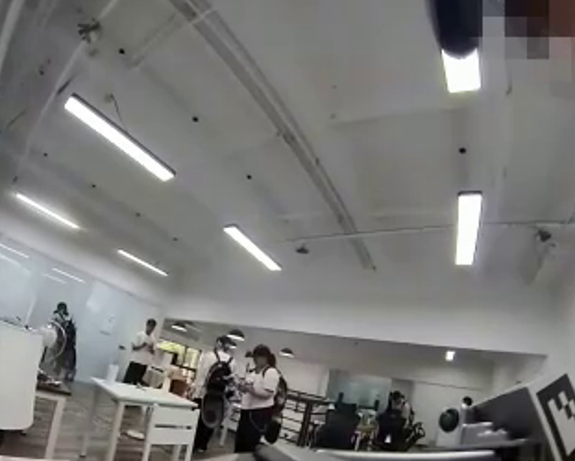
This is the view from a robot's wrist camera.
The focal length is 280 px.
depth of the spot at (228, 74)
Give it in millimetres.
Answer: 2567 mm
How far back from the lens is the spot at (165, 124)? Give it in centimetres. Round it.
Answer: 322 cm
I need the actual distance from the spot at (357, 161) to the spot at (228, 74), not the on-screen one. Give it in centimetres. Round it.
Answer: 152 cm
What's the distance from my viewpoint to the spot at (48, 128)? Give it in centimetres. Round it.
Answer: 334 cm
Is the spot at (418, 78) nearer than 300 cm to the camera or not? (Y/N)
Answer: Y
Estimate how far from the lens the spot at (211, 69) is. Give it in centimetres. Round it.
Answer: 253 cm
